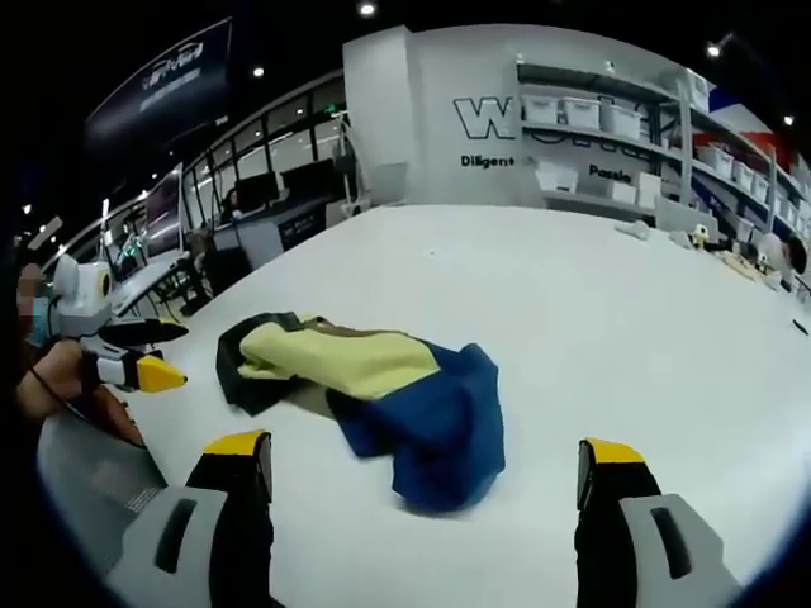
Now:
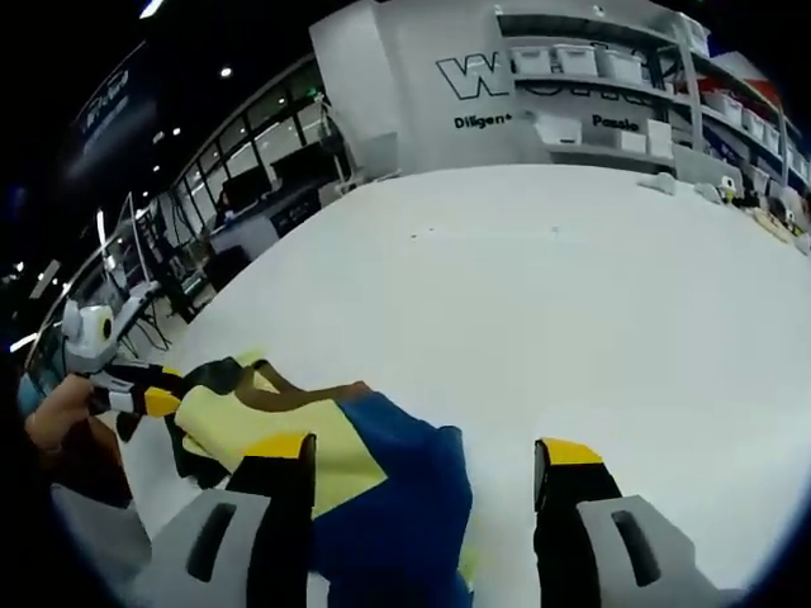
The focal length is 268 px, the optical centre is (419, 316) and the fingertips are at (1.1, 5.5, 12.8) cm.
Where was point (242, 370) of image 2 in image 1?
[303, 322]
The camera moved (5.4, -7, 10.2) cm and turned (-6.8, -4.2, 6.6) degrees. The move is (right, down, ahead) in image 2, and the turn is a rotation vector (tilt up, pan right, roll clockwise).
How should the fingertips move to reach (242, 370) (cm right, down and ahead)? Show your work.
Match in image 1: (303, 322)
Lens distortion: too large to triangulate
Depth ~ 22.4 cm
Right of the camera ~ -17.9 cm
Down from the camera ~ 5.4 cm
Offset = (right, down, depth) - fingertips = (-17.9, 5.4, 22.4) - (1.1, 5.5, 12.8) = (-19.0, -0.1, 9.6) cm
Between the fingers? no
